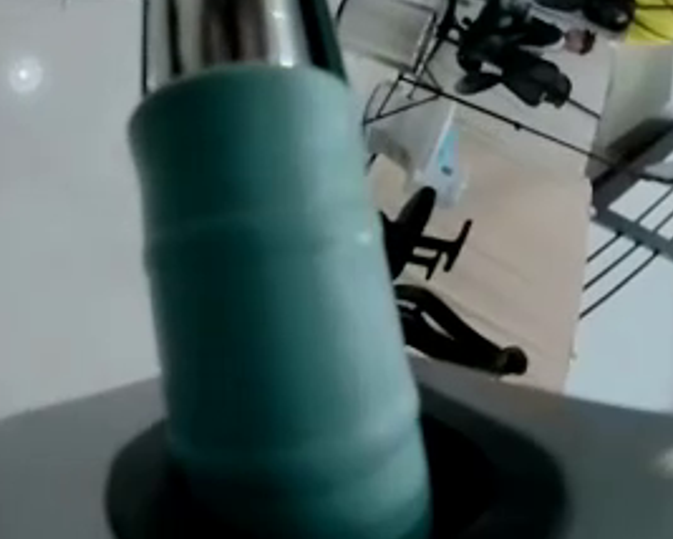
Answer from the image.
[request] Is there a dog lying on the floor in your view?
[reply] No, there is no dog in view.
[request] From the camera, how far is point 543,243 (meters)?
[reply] 2.60 m
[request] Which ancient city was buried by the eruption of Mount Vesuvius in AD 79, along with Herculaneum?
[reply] Pompeii was buried by the eruption of Mount Vesuvius in AD 79.
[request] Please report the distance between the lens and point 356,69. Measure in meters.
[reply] 1.46 m
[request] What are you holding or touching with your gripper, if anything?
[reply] Possibly a teal ribbed cylinder, but contact isn't clear.
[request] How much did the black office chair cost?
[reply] I can't tell its price from here.
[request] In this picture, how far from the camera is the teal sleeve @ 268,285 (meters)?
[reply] 0.06 m
